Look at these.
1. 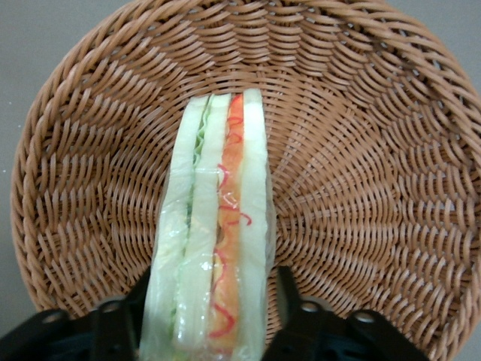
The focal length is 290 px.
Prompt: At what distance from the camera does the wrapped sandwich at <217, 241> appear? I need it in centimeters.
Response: Its depth is about 12.4 cm.

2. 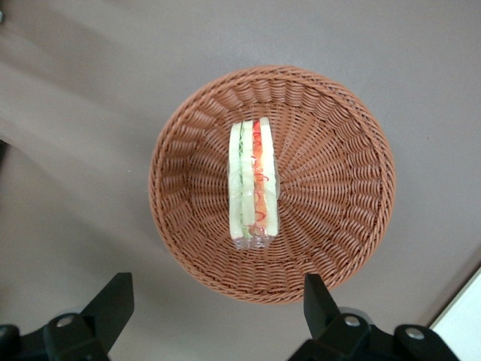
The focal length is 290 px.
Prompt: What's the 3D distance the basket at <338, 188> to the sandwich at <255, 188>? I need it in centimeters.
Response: 13.9 cm or so.

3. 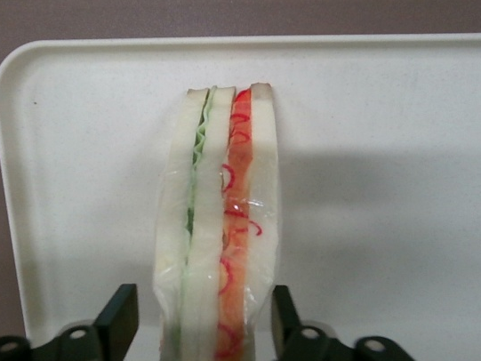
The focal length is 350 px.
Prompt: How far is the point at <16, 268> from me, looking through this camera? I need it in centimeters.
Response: The point at <16, 268> sits about 20.7 cm away.

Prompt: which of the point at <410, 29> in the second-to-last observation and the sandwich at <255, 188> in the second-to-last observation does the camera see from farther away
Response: It would be the point at <410, 29> in the second-to-last observation.

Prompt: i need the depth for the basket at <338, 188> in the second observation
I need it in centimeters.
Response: Looks like 38.1 cm.

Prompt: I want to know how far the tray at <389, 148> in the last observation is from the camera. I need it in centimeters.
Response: Looks like 19.8 cm.

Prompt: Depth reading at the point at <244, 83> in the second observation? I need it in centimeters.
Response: It's roughly 32.7 cm from the lens.

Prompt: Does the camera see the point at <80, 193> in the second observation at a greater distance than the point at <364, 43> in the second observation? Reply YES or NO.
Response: YES

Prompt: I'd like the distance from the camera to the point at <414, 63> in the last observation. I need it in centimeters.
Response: Approximately 19.0 cm.

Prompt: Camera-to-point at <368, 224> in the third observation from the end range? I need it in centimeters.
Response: It's roughly 20.9 cm from the lens.

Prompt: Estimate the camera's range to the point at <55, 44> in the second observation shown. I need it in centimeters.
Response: Approximately 38.0 cm.

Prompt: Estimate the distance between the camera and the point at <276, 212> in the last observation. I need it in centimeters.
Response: The depth is 14.0 cm.

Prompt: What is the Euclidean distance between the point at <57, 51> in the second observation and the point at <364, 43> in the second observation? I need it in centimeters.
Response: Somewhere around 39.5 cm.

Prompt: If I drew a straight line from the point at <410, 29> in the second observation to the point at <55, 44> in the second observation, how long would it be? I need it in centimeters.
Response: Approximately 44.9 cm.

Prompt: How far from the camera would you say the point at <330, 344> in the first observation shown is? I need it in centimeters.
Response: It's about 10.1 cm away.

